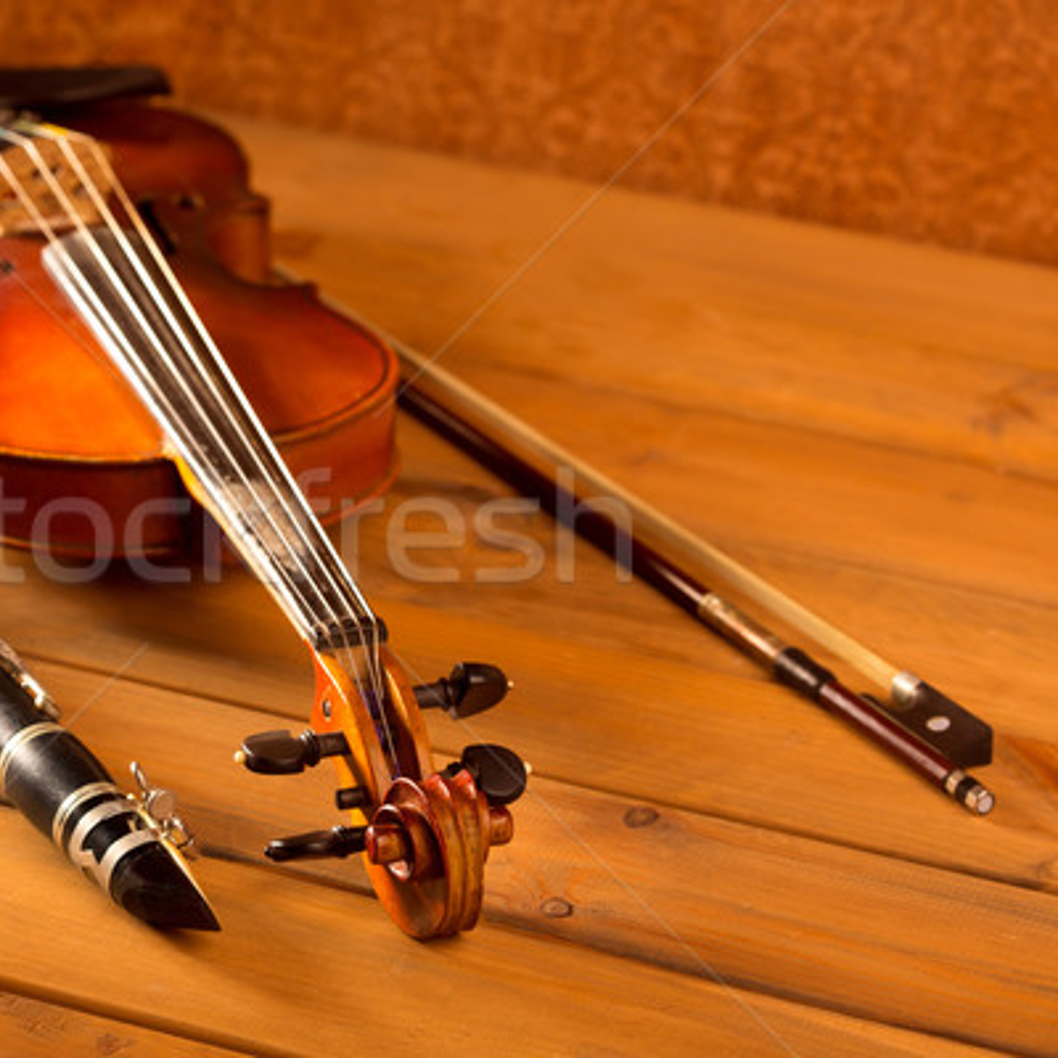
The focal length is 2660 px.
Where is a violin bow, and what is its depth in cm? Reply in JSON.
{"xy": [665, 572], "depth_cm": 93.1}
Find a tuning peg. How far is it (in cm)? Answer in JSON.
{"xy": [289, 749], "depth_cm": 75.0}
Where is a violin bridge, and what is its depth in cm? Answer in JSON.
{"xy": [46, 183], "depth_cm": 102.0}
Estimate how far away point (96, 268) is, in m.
0.955
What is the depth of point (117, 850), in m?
0.773
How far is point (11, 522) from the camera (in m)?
0.887
